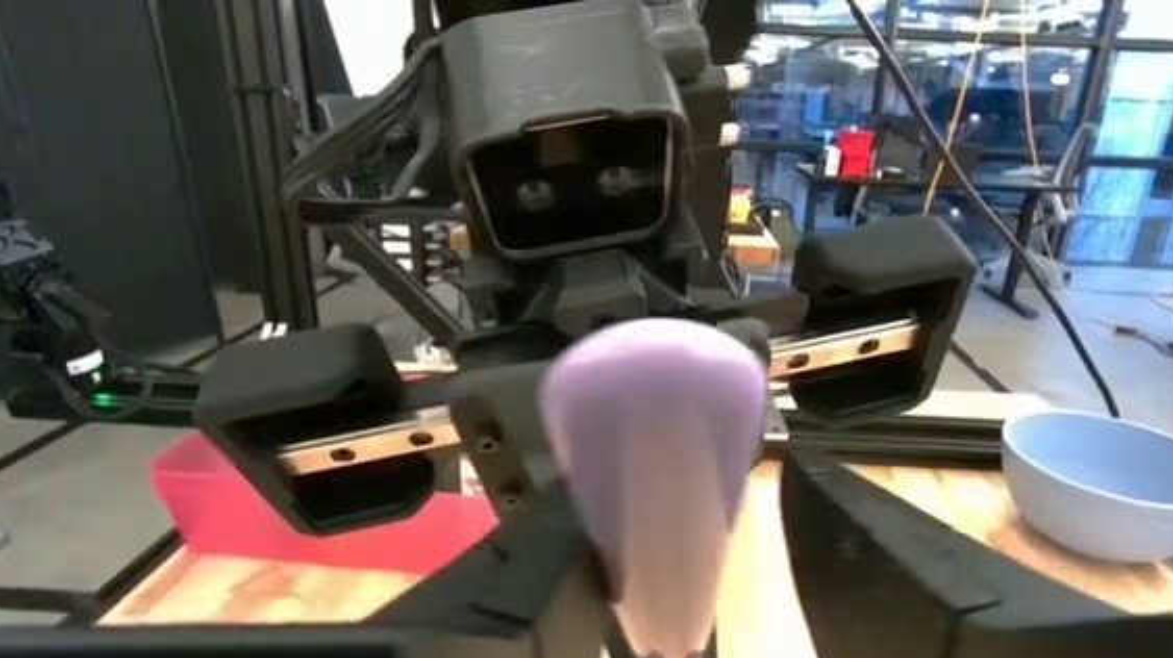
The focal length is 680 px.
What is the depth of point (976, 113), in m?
4.32
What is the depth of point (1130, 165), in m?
4.38
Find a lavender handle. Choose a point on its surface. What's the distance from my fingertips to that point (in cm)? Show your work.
Where the fingertips would meet: pixel (710, 489), depth ≈ 10.9 cm
Lavender handle: pixel (653, 394), depth ≈ 6.8 cm
Forward = object depth - fingertip depth = 6.8 - 10.9 = -4.1 cm
Right of the fingertips ≈ -1.0 cm
Down from the fingertips ≈ -1.6 cm
Straight-line distance = √(forward² + right² + down²) = √((-4.1)² + (-1.0)² + (-1.6)²) = 4.5 cm
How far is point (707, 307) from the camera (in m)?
0.17
